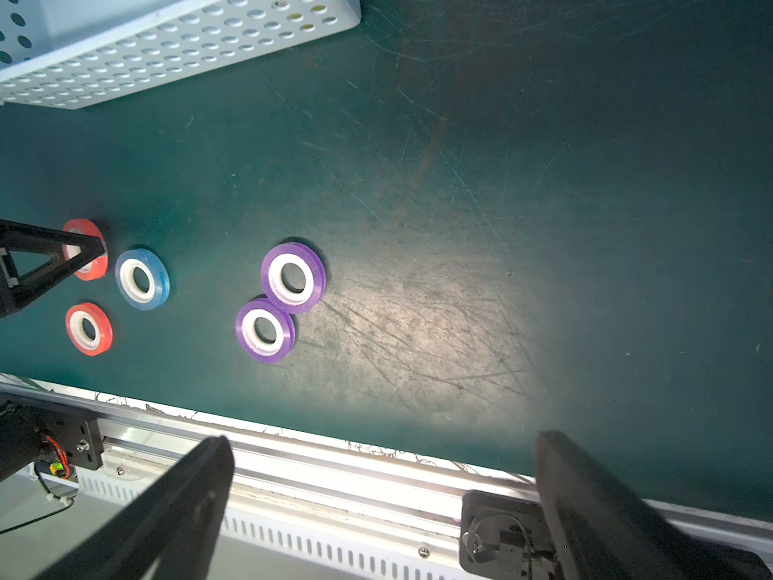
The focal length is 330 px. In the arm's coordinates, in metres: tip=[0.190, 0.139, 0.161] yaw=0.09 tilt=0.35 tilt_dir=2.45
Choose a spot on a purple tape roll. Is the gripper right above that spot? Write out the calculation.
Purple tape roll: pixel (292, 252)
Spot straight below the gripper: (431, 306)
Offset right in the picture ≈ -0.108 m
Offset up in the picture ≈ 0.035 m
Picture right, in the arm's axes = (cos(yaw), sin(yaw)) = (cos(0.09), sin(0.09)) = (0.996, 0.090)
Picture up, in the arm's axes = (-sin(yaw), cos(yaw)) = (-0.090, 0.996)
Move = offset right * picture right + offset up * picture up = -0.108 * (0.996, 0.090) + 0.035 * (-0.090, 0.996) = (-0.111, 0.025) m
Goal = tip + move = (0.190, 0.139) + (-0.111, 0.025) = (0.079, 0.164) m
Distance to move = sqrt((-0.111)^2 + 0.025^2) = 0.114 m
Lined up (within 0.02 m)? 0.114 >= 0.02, so no
